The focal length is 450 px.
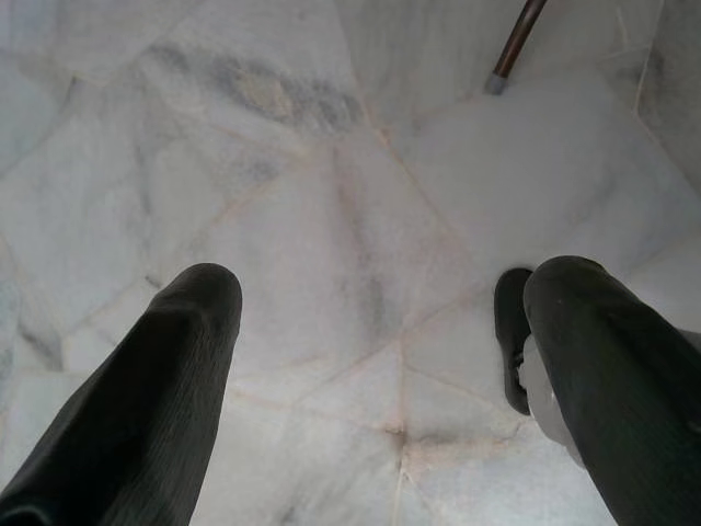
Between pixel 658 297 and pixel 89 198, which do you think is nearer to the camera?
pixel 658 297

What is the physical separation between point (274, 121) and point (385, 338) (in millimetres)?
355

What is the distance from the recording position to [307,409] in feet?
2.119

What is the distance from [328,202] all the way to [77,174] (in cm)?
42.1

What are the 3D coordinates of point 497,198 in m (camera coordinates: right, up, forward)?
(0.194, 0.086, 0.606)

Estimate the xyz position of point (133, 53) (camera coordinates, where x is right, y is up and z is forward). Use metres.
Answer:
(-0.352, 0.335, 0.715)

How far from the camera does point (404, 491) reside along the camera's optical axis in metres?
0.616

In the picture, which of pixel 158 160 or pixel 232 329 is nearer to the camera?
pixel 232 329

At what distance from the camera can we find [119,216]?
711 millimetres

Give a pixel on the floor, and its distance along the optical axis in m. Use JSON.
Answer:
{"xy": [330, 164], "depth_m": 0.650}

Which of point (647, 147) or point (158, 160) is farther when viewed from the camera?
point (158, 160)

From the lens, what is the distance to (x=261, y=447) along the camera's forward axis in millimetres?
654

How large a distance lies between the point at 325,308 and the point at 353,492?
0.259m

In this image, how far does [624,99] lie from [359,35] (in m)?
0.371

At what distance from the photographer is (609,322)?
74 millimetres

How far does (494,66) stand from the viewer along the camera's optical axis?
61.3 cm

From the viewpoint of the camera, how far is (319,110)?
0.654 metres

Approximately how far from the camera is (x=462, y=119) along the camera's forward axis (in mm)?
617
